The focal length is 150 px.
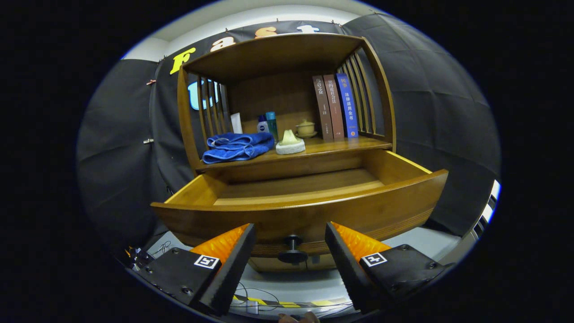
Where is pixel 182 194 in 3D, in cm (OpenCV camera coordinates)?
(-24.0, 6.8, 25.8)

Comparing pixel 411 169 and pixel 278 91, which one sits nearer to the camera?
pixel 411 169

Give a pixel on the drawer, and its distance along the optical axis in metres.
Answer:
(309, 215), 0.148 metres

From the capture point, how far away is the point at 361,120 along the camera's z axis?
0.46m

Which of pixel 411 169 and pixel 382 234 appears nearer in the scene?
pixel 382 234

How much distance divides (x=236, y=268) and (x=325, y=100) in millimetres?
518

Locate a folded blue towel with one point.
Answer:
[237,146]

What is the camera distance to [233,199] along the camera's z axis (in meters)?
0.39

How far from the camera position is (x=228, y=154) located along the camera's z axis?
1.167ft

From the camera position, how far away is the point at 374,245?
81 millimetres

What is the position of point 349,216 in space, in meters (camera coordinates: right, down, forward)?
(0.067, 0.063, 0.148)

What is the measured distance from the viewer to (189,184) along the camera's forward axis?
11.52 inches

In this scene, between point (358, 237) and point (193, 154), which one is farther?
point (193, 154)

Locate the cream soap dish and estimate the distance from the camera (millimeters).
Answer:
[290,143], 348 millimeters

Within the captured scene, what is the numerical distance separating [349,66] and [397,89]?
0.54m

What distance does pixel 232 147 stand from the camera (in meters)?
0.37

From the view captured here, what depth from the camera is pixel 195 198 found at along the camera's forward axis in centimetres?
30.5

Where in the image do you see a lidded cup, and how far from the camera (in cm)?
[306, 128], 53.9 cm

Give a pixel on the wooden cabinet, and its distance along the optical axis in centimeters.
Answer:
[287, 58], 38.0 centimeters

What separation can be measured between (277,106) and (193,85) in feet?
2.81

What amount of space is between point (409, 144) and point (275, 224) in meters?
0.95

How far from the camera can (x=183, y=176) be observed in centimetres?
106.1

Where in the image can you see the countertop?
(354, 144)
